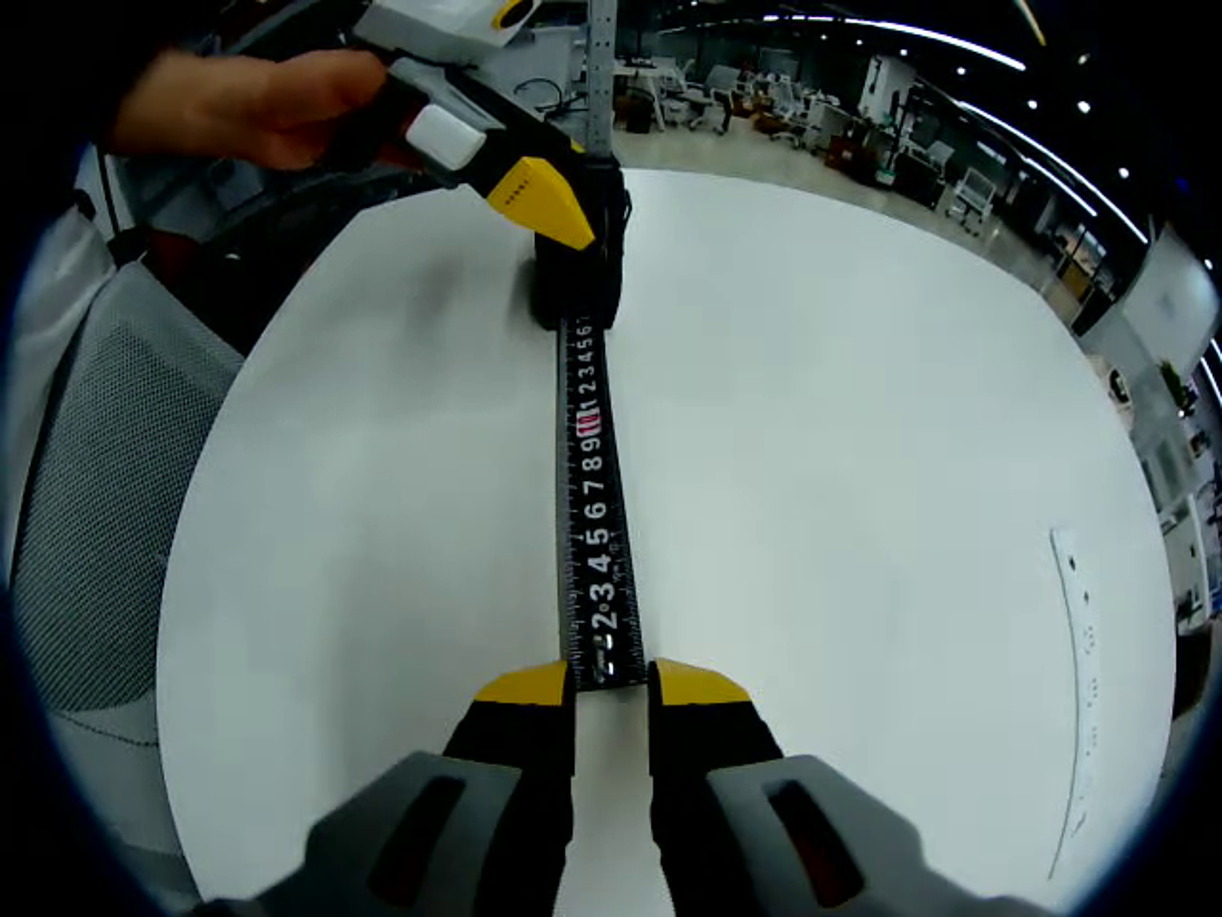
The physical width of the tape measure at pixel (604, 650) comes out to 2.3 cm.
The tape measure at pixel (604, 650) lies at roughly 11.5 cm from the camera.
